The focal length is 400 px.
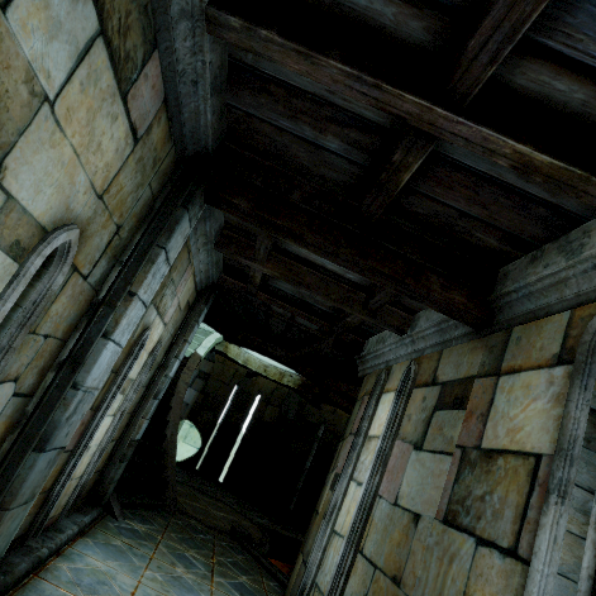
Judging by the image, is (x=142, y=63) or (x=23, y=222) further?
(x=142, y=63)

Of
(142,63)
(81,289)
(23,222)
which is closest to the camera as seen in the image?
(23,222)

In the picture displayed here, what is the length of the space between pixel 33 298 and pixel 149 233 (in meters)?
1.32

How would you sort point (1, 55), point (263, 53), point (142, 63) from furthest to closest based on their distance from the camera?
1. point (263, 53)
2. point (142, 63)
3. point (1, 55)

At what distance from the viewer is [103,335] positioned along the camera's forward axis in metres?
3.12

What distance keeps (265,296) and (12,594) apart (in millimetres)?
5151

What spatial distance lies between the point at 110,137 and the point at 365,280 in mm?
3686

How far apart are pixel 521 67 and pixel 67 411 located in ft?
12.1

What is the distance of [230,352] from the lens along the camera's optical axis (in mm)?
12347

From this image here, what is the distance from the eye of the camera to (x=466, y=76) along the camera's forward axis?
7.38 ft

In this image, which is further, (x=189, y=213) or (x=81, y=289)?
(x=189, y=213)

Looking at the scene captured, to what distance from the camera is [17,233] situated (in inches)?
72.6

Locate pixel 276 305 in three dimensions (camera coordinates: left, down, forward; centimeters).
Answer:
(42, 14, 730)

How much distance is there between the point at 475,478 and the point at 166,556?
15.8 ft

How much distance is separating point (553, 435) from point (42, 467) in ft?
11.9

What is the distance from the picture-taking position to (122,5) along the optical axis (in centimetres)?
189

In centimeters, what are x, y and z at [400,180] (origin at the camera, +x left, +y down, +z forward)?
(-75, -88, 314)

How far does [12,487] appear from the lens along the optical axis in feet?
8.87

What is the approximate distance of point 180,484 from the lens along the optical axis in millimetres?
11219

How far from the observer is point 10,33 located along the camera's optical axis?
4.50ft

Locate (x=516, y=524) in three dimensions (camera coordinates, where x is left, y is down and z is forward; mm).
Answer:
(-1349, 1417, 2658)

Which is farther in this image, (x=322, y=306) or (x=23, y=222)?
(x=322, y=306)

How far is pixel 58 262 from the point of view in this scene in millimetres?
2277
